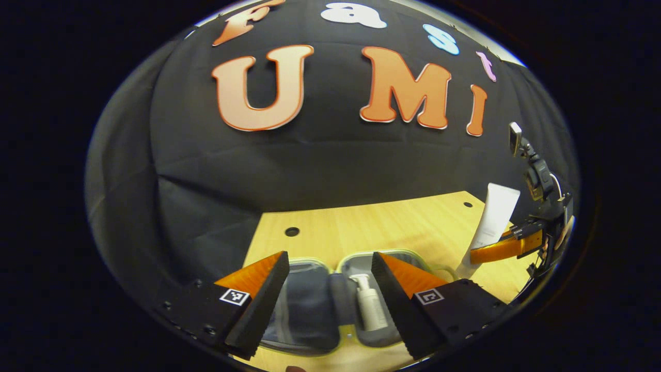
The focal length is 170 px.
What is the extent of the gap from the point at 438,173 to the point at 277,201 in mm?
746

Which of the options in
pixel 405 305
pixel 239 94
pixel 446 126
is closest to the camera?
pixel 405 305

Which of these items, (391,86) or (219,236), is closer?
(391,86)

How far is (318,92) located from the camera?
40.7cm

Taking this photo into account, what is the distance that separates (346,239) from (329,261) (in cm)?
12.0

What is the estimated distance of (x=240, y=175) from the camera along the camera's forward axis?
0.55 m

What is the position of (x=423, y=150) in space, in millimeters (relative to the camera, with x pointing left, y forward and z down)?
(-382, 575, -178)

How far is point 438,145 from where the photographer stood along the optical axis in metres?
0.56

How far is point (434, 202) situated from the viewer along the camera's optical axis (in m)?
0.72

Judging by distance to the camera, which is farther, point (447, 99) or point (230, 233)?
point (230, 233)

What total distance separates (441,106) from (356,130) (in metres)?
0.37

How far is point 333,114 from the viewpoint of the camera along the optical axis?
0.46 m

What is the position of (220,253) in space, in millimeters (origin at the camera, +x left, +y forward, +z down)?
(538, 626, 361)

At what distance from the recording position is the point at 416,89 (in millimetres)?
407

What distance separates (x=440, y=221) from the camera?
58.5cm

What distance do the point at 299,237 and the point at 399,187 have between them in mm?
485

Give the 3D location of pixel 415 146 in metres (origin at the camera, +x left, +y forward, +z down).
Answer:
(-0.336, 0.560, -0.189)

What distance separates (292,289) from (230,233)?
0.49m

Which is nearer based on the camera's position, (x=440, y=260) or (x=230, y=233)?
(x=440, y=260)

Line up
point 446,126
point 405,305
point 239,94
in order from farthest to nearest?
point 446,126, point 239,94, point 405,305

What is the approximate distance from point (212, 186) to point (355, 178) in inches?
22.72

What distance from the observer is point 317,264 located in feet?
1.27

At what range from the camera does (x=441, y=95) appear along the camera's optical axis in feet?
1.37
